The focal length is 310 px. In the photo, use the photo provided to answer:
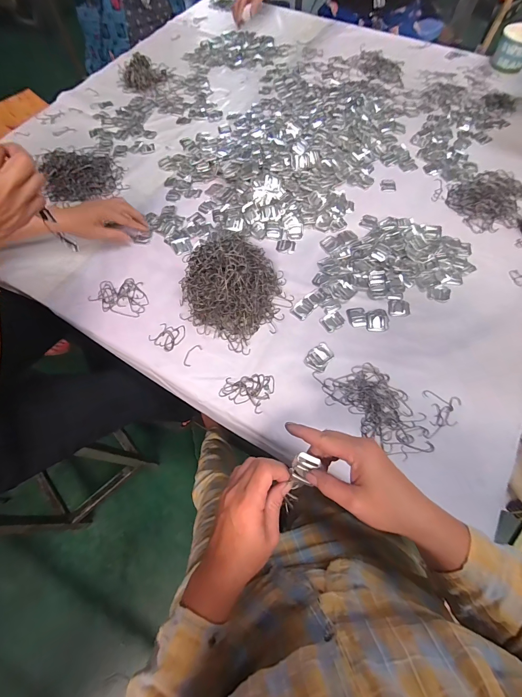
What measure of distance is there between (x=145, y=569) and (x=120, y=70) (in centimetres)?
149.7

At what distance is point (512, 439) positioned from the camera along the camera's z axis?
43.9cm

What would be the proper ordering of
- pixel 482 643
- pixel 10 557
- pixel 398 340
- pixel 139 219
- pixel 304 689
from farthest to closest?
pixel 10 557 > pixel 139 219 > pixel 398 340 > pixel 482 643 > pixel 304 689

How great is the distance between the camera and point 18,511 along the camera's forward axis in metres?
1.188

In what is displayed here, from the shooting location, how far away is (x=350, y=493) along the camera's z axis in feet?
0.952

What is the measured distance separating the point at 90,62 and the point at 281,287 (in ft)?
4.342

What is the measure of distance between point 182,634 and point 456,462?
38.8 cm

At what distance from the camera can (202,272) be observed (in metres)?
0.493

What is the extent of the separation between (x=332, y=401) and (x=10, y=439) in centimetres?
51.9

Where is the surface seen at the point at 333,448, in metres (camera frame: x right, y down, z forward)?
(0.070, 0.096, 0.303)

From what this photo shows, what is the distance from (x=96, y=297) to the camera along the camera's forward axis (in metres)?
0.559

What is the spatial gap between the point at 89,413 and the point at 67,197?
0.452 m

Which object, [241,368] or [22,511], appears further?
[22,511]

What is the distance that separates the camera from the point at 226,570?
0.289m

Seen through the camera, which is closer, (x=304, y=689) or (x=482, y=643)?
(x=304, y=689)

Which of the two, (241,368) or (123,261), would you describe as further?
(123,261)

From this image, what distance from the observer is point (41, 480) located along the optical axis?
3.340 ft

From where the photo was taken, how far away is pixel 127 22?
1038mm

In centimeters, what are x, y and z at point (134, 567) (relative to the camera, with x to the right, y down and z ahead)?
(-42.1, 72.7, 104.6)

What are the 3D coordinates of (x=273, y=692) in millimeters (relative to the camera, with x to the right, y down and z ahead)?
(9, 243, 222)

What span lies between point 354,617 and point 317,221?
59.7cm

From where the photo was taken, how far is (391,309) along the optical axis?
53.9cm

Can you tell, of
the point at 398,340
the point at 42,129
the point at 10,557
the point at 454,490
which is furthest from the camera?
the point at 10,557
